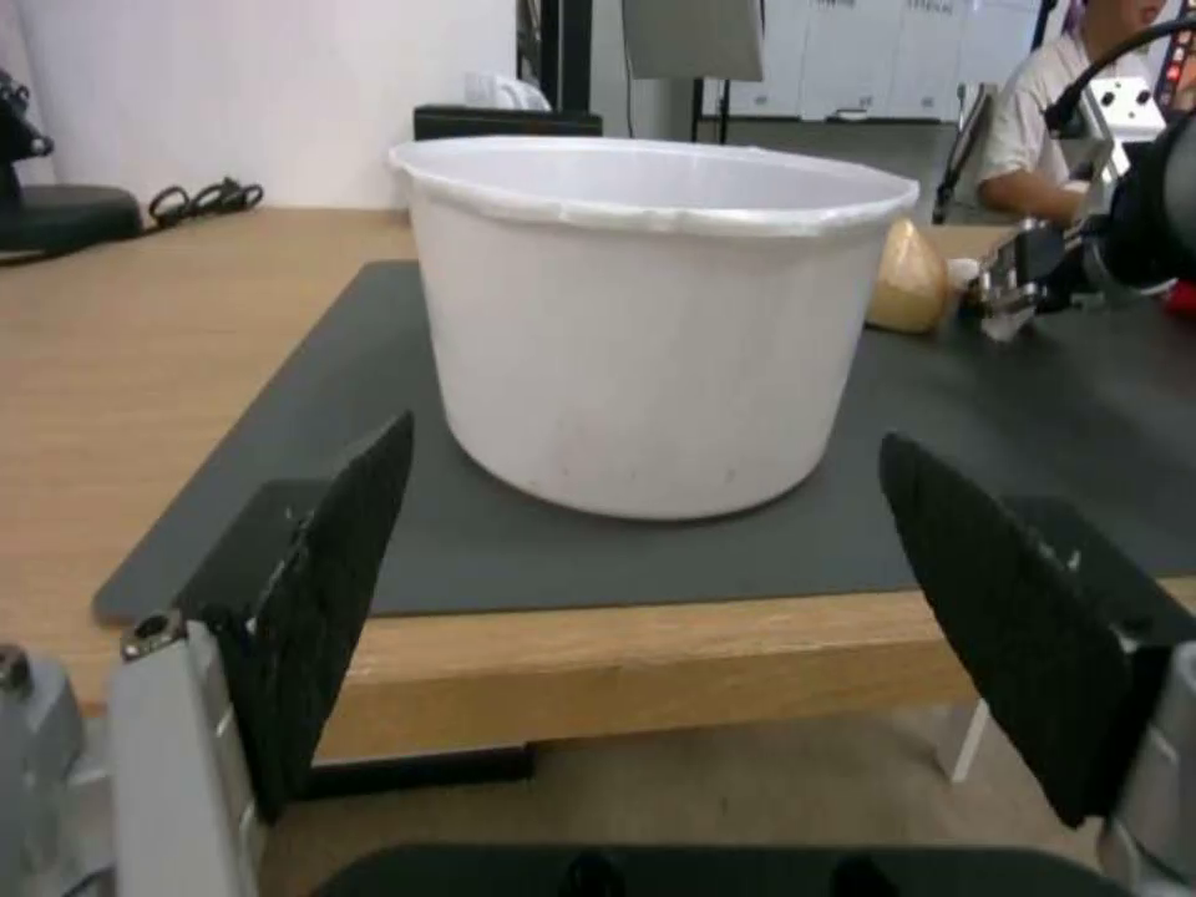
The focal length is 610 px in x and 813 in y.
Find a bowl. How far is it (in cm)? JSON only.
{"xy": [649, 313], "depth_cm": 19.7}
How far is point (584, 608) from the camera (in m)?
0.209
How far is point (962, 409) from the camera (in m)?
0.334
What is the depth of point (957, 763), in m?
1.166
